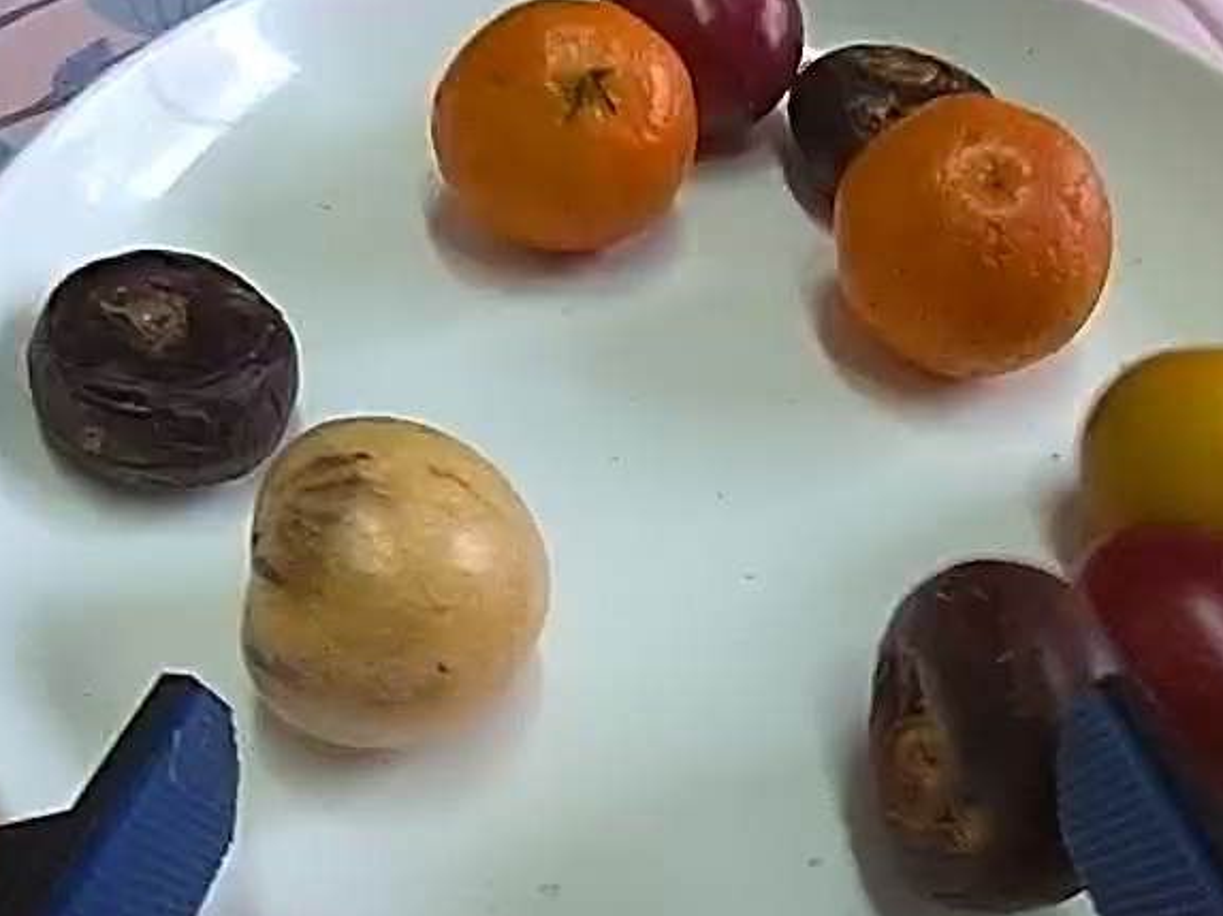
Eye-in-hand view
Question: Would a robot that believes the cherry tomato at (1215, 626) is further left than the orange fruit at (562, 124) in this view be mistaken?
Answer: yes

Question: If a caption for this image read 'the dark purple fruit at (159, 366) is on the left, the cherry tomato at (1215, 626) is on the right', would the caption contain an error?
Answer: no

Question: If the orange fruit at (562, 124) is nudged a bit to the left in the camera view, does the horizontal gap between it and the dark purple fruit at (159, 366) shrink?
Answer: yes

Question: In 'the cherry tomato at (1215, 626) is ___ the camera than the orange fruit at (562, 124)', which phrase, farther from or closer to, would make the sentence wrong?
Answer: farther from

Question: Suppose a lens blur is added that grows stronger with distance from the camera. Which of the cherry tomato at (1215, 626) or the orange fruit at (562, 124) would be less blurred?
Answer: the cherry tomato

